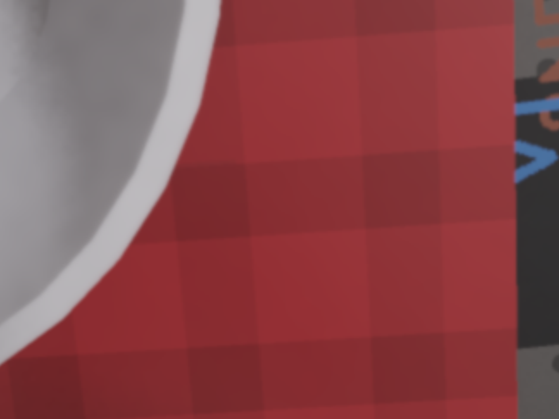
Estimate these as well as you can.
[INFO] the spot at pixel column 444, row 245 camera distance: 11.3 centimeters.
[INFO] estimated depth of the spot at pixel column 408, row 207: 11.2 centimeters.
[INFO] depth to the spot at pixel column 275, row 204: 11.1 centimeters.
